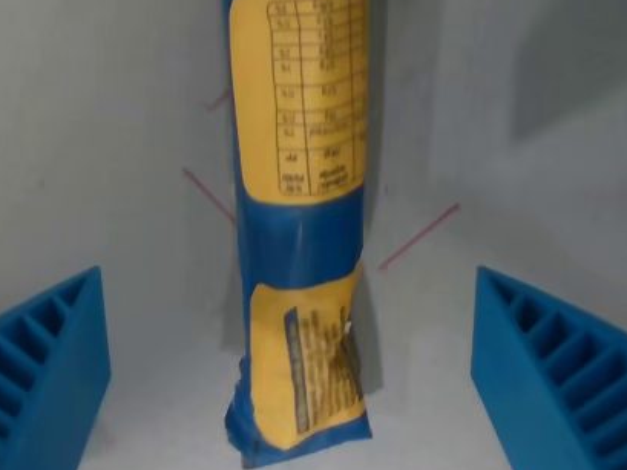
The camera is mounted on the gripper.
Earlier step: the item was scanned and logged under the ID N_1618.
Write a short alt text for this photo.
Blue-and-yellow packet between open gripper jaws
Depth to the grey table at <29, 86>, please. Use cm.
24.2 centimetres.
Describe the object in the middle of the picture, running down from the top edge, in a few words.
A blue and yellow printed wrapper
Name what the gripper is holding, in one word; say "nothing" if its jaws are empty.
Nothing
Could you tell me how far apart the blue bag at <298, 193> and the grey table at <29, 86> really are? Use cm.
7.8 centimetres.
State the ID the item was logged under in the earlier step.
N_1618
